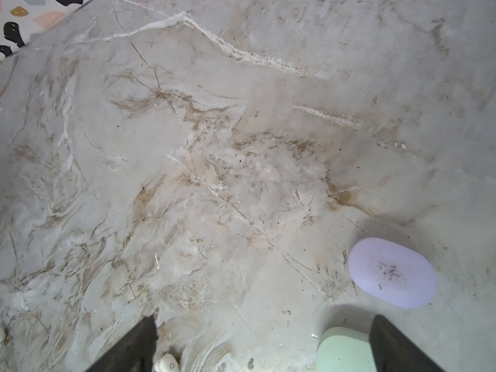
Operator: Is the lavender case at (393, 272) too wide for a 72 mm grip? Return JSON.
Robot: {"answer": false}
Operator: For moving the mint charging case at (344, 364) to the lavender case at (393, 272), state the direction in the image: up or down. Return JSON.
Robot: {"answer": "up"}
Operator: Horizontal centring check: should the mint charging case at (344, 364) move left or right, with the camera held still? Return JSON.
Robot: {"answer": "left"}
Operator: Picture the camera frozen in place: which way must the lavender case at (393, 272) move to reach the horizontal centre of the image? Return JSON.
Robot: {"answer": "left"}
